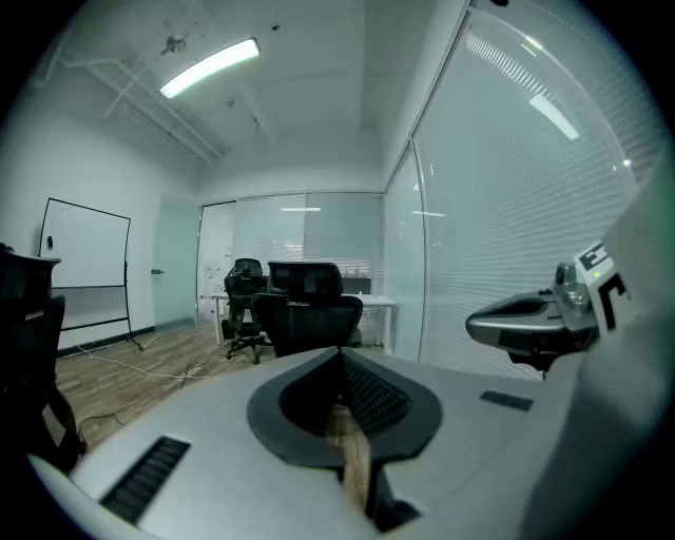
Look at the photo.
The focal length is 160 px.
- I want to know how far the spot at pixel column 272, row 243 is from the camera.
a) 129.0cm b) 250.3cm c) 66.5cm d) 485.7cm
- b
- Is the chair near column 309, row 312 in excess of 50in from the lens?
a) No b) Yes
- a
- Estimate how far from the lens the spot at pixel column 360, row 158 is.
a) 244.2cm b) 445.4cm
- a
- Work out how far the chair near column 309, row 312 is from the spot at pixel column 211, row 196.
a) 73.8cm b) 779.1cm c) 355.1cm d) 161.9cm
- c
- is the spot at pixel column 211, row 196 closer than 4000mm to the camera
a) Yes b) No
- a
